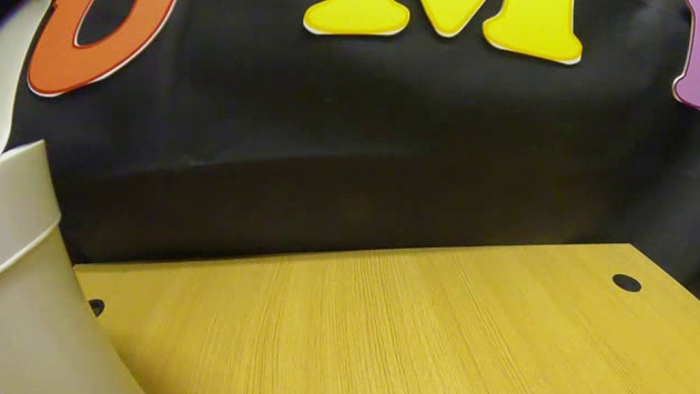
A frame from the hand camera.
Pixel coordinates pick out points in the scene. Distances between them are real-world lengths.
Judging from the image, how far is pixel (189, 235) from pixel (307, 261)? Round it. 18 centimeters
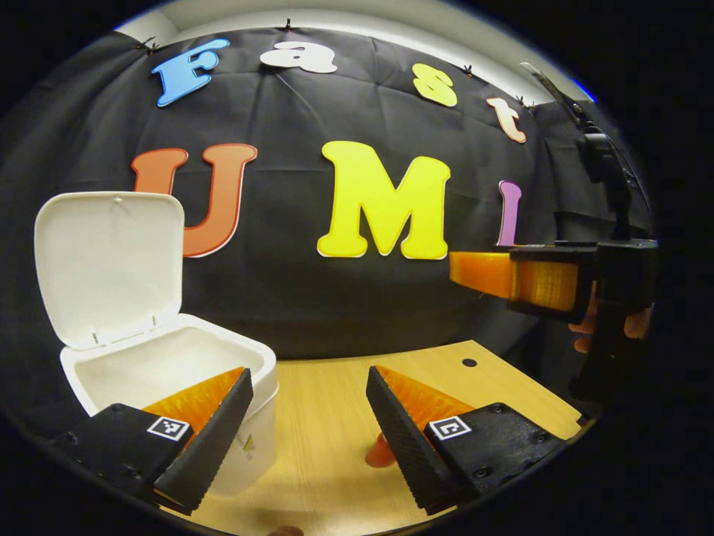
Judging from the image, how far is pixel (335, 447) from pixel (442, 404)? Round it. 39 centimeters
